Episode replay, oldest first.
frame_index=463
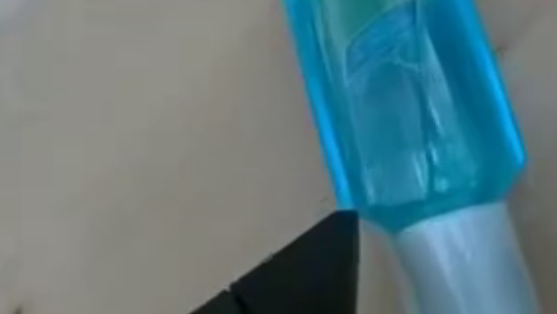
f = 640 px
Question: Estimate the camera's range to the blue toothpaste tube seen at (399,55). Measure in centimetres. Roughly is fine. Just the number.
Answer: 11

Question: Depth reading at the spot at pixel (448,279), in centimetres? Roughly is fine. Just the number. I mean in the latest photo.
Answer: 10

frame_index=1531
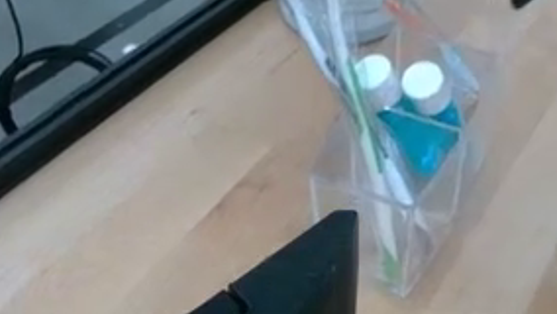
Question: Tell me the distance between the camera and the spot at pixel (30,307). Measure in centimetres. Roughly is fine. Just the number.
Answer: 37

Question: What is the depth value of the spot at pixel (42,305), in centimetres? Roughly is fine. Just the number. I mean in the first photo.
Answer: 14

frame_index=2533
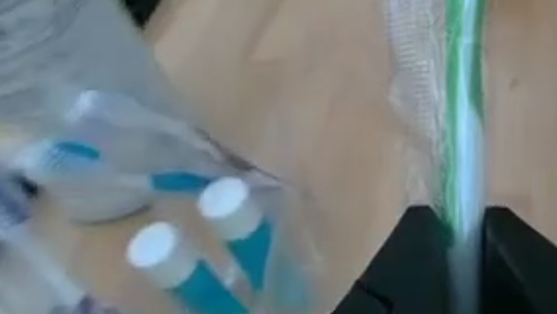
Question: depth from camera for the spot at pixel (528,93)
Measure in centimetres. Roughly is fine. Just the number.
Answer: 40

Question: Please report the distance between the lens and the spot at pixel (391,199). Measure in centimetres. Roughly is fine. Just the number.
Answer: 38

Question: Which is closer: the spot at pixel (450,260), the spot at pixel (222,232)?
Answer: spot at pixel (450,260)

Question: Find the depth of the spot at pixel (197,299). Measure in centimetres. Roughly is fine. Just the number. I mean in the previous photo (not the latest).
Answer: 36

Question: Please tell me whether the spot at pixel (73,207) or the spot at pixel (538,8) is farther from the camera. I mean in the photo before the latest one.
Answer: spot at pixel (538,8)

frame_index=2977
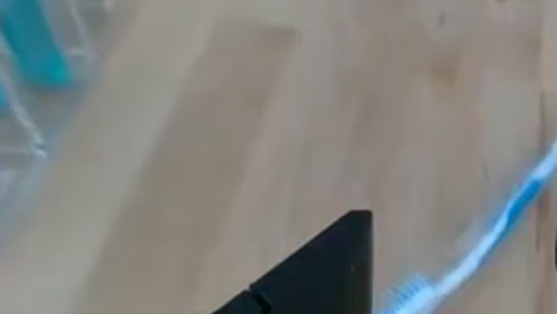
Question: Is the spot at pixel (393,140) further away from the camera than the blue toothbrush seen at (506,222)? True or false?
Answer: True

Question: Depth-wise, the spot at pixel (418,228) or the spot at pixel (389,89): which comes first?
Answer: spot at pixel (418,228)

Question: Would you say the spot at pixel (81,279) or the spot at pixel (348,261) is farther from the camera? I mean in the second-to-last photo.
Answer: spot at pixel (81,279)

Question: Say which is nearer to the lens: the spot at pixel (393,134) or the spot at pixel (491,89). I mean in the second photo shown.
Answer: spot at pixel (393,134)

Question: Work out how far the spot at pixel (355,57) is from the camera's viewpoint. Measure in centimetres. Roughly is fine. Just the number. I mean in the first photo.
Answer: 11

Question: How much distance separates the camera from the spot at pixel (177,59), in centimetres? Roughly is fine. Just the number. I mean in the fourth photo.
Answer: 36

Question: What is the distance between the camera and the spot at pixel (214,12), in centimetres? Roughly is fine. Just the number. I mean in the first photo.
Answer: 15

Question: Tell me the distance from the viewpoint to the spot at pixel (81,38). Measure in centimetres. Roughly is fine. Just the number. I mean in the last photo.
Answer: 37

